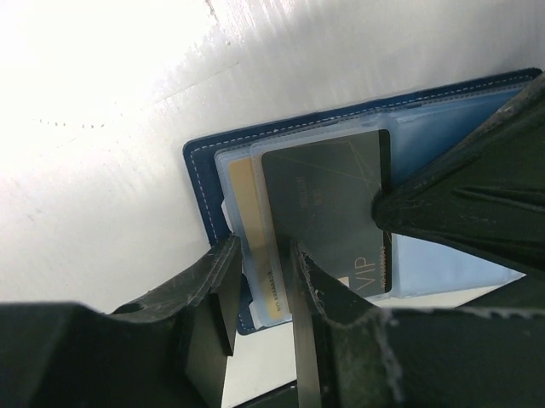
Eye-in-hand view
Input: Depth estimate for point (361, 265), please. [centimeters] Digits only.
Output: 16.3
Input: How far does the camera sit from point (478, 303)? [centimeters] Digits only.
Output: 19.4
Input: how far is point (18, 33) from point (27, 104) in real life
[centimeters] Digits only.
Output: 2.4
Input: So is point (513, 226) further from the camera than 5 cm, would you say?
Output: yes
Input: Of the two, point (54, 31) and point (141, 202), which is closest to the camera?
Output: point (54, 31)
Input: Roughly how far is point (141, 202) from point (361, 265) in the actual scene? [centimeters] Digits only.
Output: 10.6
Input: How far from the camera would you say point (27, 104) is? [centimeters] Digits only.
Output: 12.3
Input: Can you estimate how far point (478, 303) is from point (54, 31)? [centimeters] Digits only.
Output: 24.3
